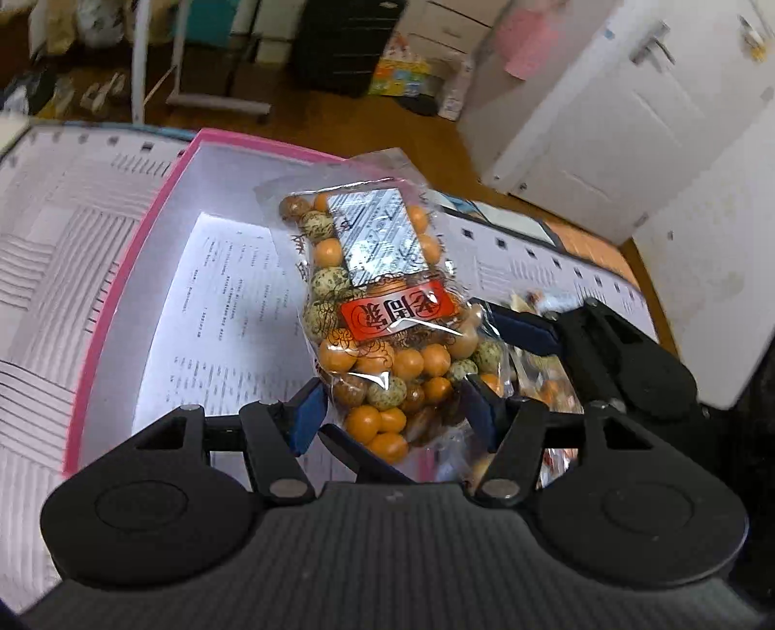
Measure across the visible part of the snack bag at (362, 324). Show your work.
Physical size ≈ 7.2 cm
Edge pixels: (310, 346), (459, 286)
Size in the image = √((459 − 310)² + (346 − 286)²) = 161 px
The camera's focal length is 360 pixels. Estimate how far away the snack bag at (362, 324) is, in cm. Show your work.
Distance = focal length × physical size / size in the image = 360 × 7.2 / 161 = 16.1 cm
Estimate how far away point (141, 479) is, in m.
0.053
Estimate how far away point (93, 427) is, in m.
0.147
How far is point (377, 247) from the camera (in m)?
0.162
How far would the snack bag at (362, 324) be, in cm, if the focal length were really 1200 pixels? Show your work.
Distance = focal length × physical size / size in the image = 1200 × 7.2 / 161 = 53.7 cm
